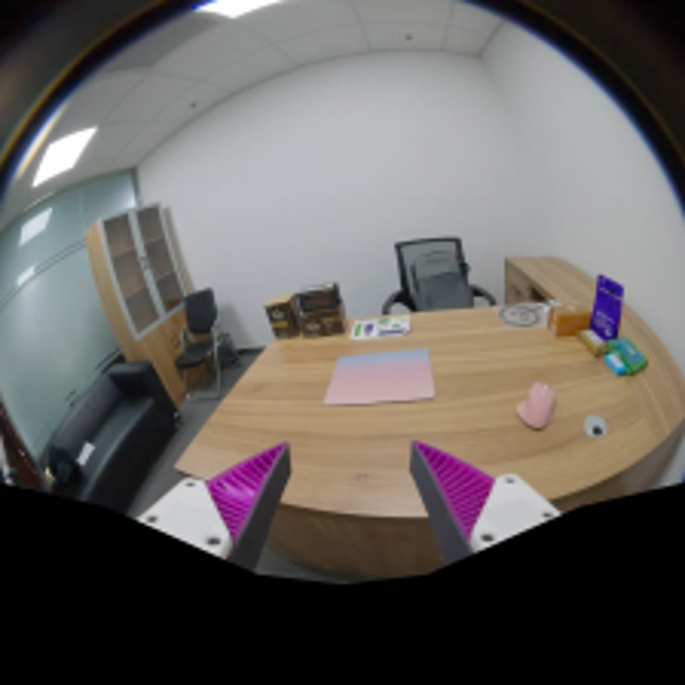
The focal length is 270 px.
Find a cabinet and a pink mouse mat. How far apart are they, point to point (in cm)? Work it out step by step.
Cabinet: at (139, 270), depth ≈ 175.6 cm
Pink mouse mat: at (380, 380), depth ≈ 65.8 cm
Difference in the image plane ≈ 200.4 cm
Depth difference = 175.6 - 65.8 = 109.8 cm
Distance = √(difference in the image plane² + depth difference²) = √(200.4² + 109.8²) = 228.5 cm
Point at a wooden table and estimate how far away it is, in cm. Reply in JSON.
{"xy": [368, 444], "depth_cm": 48.7}
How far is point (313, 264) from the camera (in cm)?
209.5
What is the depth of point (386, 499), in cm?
37.1
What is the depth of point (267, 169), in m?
1.759
